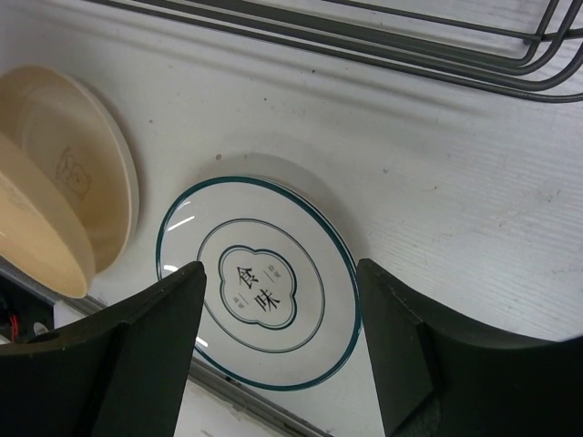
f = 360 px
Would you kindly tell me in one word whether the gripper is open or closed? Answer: Open
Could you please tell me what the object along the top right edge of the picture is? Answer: A dark wire rack
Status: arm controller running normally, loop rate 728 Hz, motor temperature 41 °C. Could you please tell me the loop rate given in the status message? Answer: The loop rate is 728 Hz.
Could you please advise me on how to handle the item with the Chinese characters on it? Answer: Grip it gently by the rim and keep it level, as it may chip or break if dropped.
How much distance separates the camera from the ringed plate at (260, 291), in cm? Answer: Approx. 29 cm.
